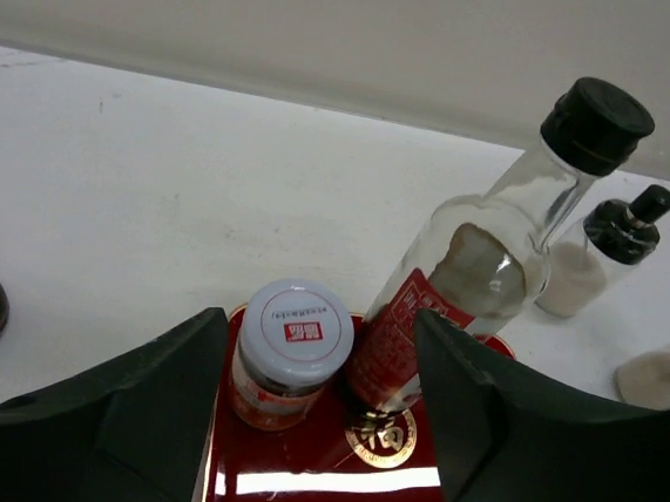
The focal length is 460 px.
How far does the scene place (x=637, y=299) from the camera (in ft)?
1.65

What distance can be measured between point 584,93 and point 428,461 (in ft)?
0.85

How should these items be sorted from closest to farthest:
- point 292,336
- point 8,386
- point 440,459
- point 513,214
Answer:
1. point 440,459
2. point 513,214
3. point 292,336
4. point 8,386

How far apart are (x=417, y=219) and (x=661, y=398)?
265mm

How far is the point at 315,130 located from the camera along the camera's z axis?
518 mm

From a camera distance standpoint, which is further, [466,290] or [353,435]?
[353,435]

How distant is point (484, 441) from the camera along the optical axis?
7.8 cm

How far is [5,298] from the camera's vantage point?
0.29 m

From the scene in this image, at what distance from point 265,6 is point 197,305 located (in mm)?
331

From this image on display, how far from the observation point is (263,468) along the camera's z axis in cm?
28.4

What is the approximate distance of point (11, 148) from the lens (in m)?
0.38

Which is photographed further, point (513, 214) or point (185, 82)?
point (185, 82)

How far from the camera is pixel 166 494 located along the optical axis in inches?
3.77

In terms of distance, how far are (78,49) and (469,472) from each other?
1.915ft

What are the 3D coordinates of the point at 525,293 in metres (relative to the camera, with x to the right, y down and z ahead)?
(0.087, 0.020, 0.209)

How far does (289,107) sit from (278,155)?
8.7 cm

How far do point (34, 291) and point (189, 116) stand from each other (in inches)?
9.31

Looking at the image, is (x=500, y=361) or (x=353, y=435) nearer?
(x=500, y=361)

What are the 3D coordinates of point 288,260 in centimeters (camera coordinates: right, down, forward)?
(-4.0, 0.9, 39.4)

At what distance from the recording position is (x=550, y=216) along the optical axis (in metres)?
0.19

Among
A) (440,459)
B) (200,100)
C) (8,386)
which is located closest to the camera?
(440,459)

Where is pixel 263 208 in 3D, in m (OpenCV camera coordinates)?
(-0.066, -0.039, 0.423)

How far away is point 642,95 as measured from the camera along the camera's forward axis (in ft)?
1.98
